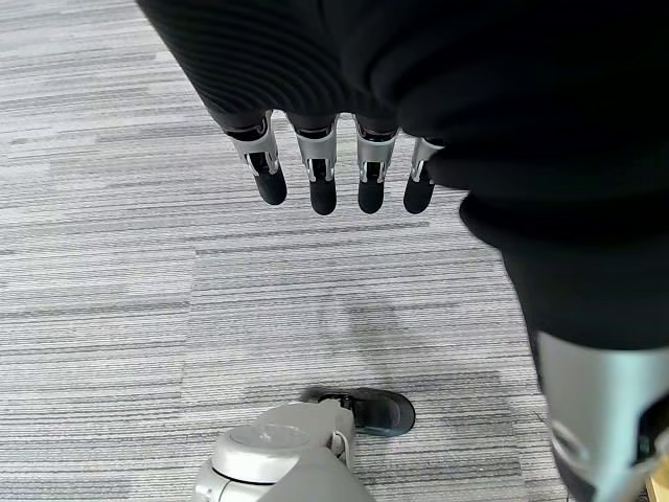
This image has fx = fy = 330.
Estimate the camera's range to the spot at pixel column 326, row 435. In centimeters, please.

The camera is 25.7 cm from the spot at pixel column 326, row 435.

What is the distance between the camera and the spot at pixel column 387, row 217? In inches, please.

It's roughly 25.2 in from the lens.

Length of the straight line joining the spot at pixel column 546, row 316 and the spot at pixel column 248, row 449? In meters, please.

I get 0.210 m.

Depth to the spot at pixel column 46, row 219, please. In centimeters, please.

Maybe 67.3 cm.

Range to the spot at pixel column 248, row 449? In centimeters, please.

The spot at pixel column 248, row 449 sits about 21.6 cm away.

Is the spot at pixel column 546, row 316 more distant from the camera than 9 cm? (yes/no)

no

